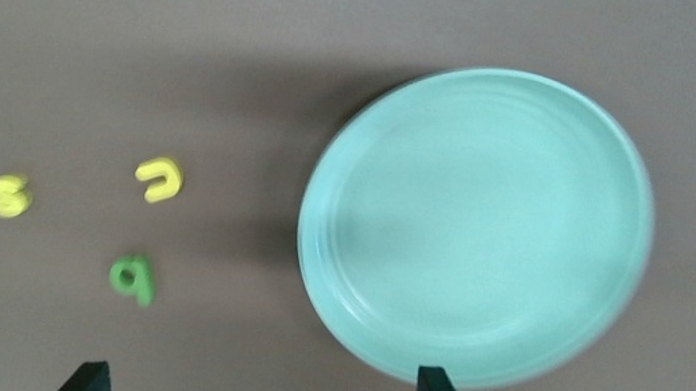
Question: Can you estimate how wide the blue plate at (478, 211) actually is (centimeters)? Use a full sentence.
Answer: The blue plate at (478, 211) has a width of 19.8 centimeters.

